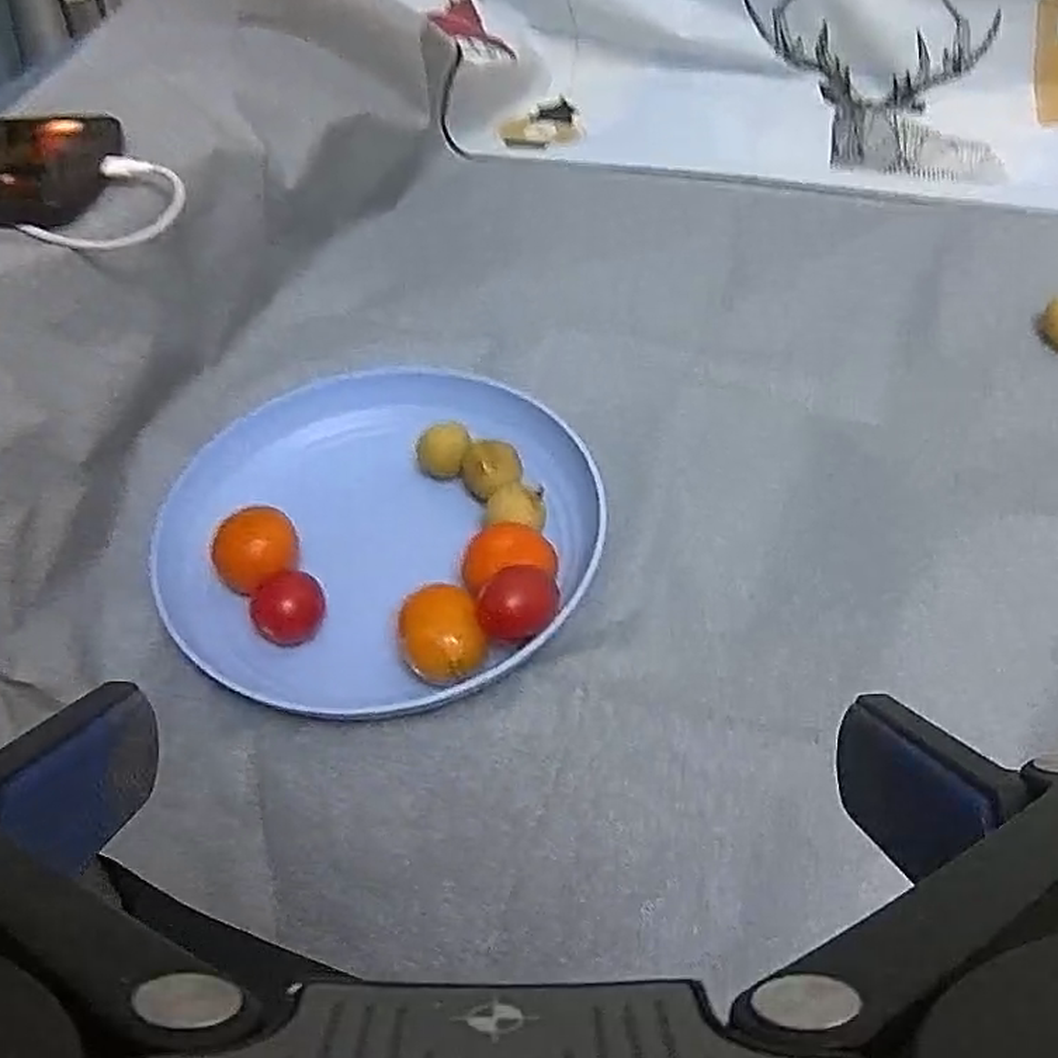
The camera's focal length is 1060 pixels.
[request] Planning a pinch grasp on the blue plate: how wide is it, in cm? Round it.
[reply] roughly 20 cm
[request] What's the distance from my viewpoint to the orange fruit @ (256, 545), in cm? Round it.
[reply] roughly 43 cm
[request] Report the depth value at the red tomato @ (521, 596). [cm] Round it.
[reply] roughly 39 cm
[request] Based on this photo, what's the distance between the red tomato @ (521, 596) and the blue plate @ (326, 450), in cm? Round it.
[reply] roughly 15 cm
